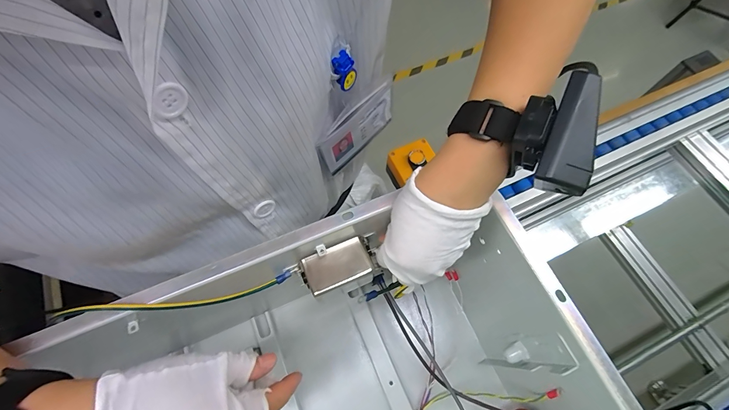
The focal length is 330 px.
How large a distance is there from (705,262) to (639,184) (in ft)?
1.481

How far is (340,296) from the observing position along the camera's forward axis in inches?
18.81

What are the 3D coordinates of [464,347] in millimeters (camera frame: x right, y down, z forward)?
(138, 197, 464)

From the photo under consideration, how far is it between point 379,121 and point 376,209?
10.5 cm

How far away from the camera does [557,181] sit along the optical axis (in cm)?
19.5

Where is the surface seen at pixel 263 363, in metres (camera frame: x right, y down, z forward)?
(-0.081, 0.126, 0.266)

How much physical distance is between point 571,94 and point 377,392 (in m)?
0.403

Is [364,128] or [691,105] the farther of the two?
[691,105]

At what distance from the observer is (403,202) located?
258 millimetres

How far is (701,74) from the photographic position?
72.3 cm

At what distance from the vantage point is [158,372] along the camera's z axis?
0.723 feet

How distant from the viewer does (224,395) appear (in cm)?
22.6

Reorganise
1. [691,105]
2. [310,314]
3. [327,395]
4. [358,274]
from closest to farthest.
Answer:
1. [358,274]
2. [327,395]
3. [310,314]
4. [691,105]

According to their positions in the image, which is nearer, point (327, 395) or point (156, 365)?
point (156, 365)

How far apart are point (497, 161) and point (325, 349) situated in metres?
0.359

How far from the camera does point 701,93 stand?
0.721 metres

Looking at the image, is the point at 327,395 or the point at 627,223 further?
the point at 627,223

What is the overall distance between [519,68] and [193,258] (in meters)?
0.294

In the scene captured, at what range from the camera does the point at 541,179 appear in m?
0.199

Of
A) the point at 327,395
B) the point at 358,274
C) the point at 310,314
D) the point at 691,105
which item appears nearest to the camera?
the point at 358,274

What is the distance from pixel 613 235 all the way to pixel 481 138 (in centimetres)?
118.3

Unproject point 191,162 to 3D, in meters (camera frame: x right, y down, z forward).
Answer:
(-0.109, -0.027, 0.211)

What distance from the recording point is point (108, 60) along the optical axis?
16.0 centimetres
